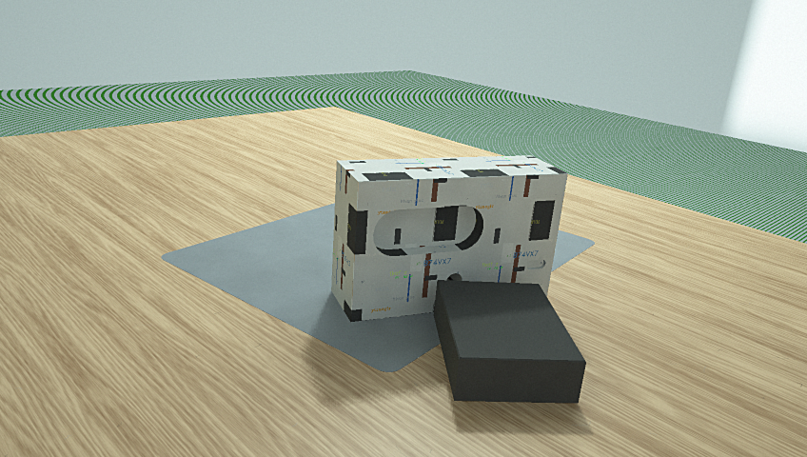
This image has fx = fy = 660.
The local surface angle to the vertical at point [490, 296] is 90 degrees.
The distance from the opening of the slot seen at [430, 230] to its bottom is 1.3cm.
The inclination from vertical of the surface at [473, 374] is 0 degrees.
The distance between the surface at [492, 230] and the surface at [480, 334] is 11.1cm.
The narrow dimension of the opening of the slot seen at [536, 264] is 0.8cm.
